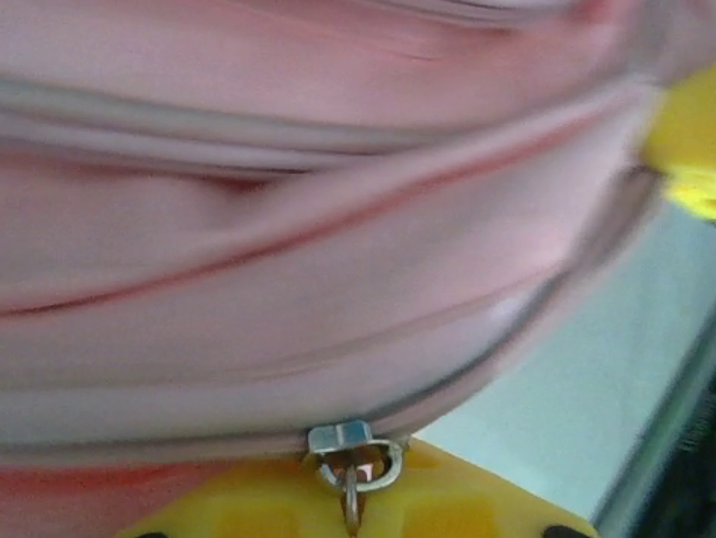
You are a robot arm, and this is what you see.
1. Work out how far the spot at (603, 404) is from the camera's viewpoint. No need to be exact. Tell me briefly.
The scene depth at the spot at (603, 404) is 30 centimetres.
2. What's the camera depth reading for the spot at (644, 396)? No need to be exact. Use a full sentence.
In this image, the depth of the spot at (644, 396) is roughly 32 centimetres.
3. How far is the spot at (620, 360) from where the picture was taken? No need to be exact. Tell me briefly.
The spot at (620, 360) is at a depth of 31 centimetres.
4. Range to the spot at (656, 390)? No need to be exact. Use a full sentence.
The distance between the lens and the spot at (656, 390) is 33 centimetres.
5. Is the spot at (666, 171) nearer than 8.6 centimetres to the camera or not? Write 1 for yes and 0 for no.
0
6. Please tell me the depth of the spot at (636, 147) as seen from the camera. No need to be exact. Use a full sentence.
The spot at (636, 147) has a depth from the camera of 13 centimetres.
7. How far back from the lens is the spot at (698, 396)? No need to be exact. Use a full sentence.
The spot at (698, 396) appears at a camera distance of 35 centimetres.
